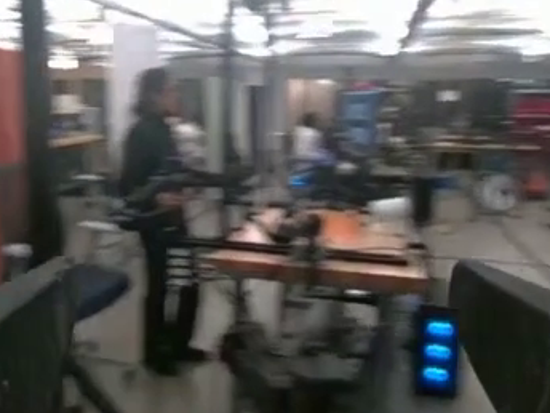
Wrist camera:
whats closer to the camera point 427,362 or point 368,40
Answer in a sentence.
In the depth comparison of point 427,362 and point 368,40, the closer one is point 427,362.
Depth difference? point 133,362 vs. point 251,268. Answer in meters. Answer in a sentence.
The camera's distance to point 133,362 is greater than its distance to point 251,268 by 0.97 metres.
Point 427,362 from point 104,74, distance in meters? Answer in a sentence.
Between point 427,362 and point 104,74, the distance is 2.86 metres.
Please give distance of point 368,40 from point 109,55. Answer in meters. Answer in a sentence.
A string stretched from point 368,40 to point 109,55 would measure 2.28 metres.
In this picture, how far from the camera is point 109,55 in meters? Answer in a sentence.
The distance between the lens and point 109,55 is 3.54 metres.
